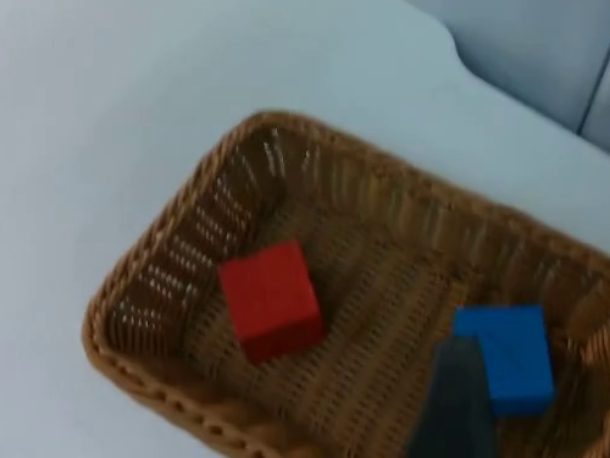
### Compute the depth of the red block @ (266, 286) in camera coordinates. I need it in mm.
421 mm

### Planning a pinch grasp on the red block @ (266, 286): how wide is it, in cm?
4.7 cm

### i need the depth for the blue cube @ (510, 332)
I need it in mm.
401 mm

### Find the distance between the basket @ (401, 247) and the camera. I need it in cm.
48.5 cm

